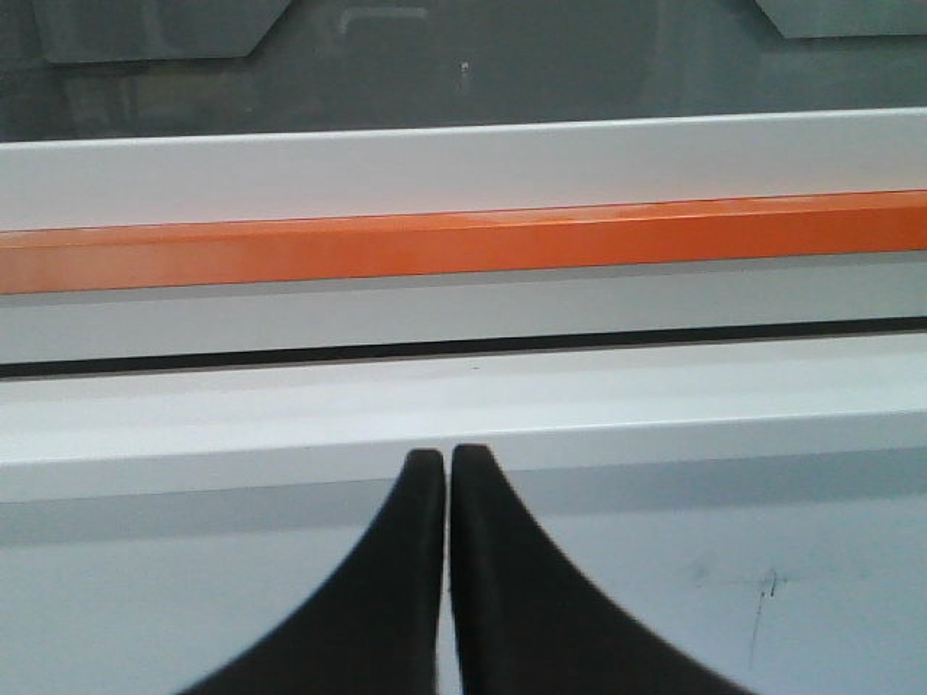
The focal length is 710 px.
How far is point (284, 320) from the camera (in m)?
0.33
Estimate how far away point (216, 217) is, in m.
0.32
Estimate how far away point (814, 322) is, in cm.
34.9
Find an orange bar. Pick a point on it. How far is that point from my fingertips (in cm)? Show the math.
Where the fingertips would meet: at (445, 492), depth ~ 12.0 cm
Orange bar: at (848, 223), depth ~ 31.0 cm
Forward = object depth - fingertip depth = 31.0 - 12.0 = 19.0 cm
Right of the fingertips ~ 17.4 cm
Down from the fingertips ~ -6.9 cm
Distance = sqrt(forward**2 + right**2 + down**2) = sqrt(19.0**2 + 17.4**2 + (-6.9)**2) = 26.7 cm
